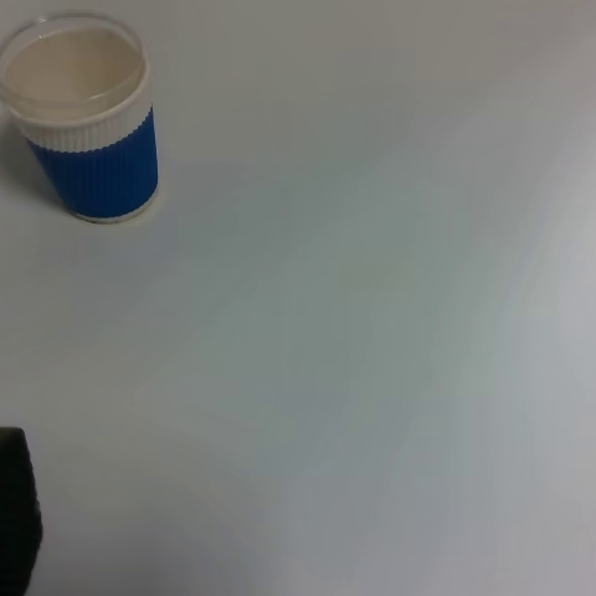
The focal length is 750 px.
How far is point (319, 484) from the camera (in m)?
0.349
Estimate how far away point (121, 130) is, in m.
0.383
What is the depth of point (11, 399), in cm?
36.9
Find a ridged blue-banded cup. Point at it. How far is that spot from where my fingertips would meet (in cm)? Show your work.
Where the fingertips would meet: at (362, 494), depth ≈ 12.0 cm
Ridged blue-banded cup: at (70, 68), depth ≈ 39.1 cm
Ahead = object depth - fingertip depth = 39.1 - 12.0 = 27.1 cm
Right of the fingertips ≈ -14.1 cm
Down from the fingertips ≈ -15.2 cm
Straight-line distance = √(ahead² + right² + down²) = √(27.1² + (-14.1)² + (-15.2)²) = 34.1 cm
